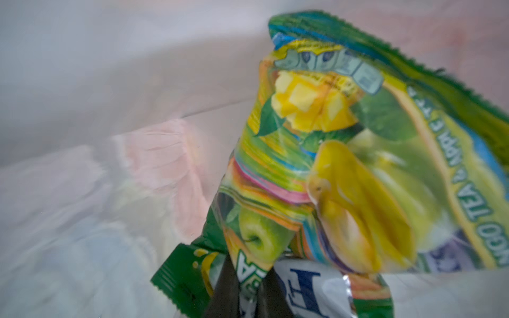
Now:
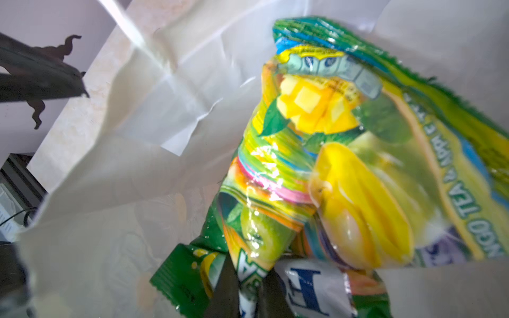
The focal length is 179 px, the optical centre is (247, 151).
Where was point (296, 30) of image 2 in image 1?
moved
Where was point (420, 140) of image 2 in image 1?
moved
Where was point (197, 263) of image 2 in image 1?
moved
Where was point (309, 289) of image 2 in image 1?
moved
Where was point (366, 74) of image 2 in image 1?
moved
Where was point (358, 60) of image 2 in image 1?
moved
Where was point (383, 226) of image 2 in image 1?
moved
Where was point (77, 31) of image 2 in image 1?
out of view
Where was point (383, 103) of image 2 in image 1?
moved
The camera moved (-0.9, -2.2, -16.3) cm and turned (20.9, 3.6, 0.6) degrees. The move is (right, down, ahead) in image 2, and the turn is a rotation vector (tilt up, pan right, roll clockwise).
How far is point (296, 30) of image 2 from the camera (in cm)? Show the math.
In image 1: it moved, so can't triangulate
Estimated depth ≈ 7.3 cm
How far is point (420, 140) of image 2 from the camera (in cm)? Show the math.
In image 1: it moved, so can't triangulate
Estimated depth ≈ 5.9 cm
